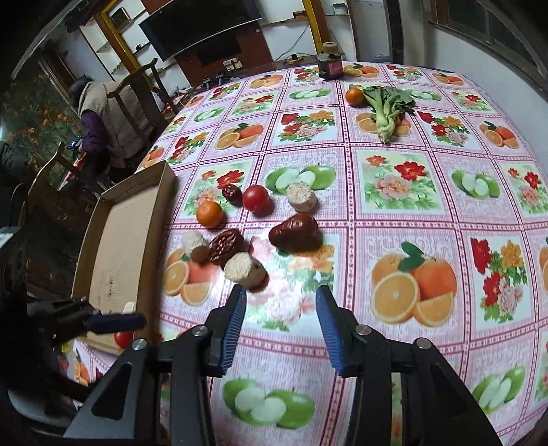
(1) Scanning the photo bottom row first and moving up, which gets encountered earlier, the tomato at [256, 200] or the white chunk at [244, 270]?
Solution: The white chunk.
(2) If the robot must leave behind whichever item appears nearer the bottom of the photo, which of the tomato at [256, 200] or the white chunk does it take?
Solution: The tomato.
